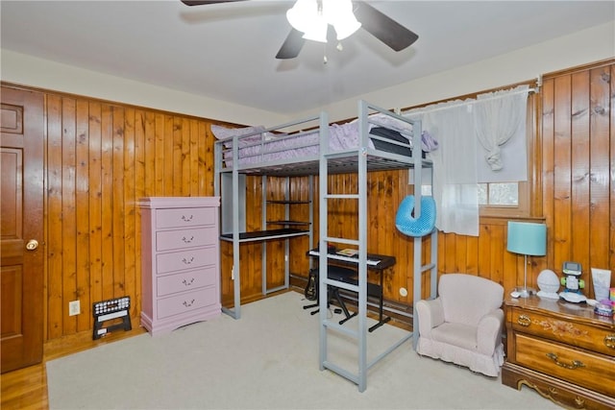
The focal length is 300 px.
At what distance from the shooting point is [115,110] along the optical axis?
9.78 feet

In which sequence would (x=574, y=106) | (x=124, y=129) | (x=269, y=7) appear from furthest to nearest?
1. (x=124, y=129)
2. (x=574, y=106)
3. (x=269, y=7)

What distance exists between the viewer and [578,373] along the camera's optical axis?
1.89 meters

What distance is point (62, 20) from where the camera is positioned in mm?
2021

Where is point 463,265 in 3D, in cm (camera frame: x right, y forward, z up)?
(146, 282, -57)

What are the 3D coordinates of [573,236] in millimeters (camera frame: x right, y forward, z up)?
(2001, 2266, -239)

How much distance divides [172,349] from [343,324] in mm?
1650

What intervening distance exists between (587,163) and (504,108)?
0.71m

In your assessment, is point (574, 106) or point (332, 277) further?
point (332, 277)

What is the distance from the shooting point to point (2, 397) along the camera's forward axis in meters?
2.05

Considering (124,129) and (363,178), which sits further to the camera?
(124,129)

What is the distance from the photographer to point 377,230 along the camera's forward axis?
344 centimetres

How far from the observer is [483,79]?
2648 millimetres

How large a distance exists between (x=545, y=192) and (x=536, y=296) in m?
0.81

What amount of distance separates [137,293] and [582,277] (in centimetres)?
396

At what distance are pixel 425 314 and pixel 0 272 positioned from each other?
3.41 metres

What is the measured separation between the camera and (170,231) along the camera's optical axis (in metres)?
3.01

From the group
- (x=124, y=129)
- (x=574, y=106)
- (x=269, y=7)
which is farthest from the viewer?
(x=124, y=129)

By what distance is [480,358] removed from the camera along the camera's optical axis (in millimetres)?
2197

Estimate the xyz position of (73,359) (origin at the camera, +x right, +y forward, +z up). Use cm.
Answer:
(-196, 252, -129)

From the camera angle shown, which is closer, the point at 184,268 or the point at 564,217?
the point at 564,217

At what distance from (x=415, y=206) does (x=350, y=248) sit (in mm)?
1328

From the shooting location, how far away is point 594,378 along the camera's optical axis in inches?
72.7
